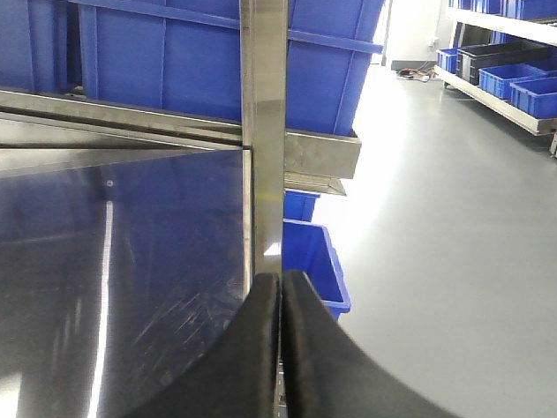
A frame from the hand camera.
In this picture, how far from the camera is the spot at pixel x=535, y=287?
=> Looks like 1669mm.
Estimate the camera's range to the spot at pixel x=461, y=240.
=> About 1966mm.
i need the depth for the smaller blue bin seen at x=319, y=263
=> Approximately 1264mm.
i need the depth for the spot at pixel x=453, y=264
=> That's 1801mm.
Determine whether the spot at pixel x=81, y=15 or the spot at pixel x=334, y=187 is closer to the camera.
=> Going with the spot at pixel x=81, y=15.
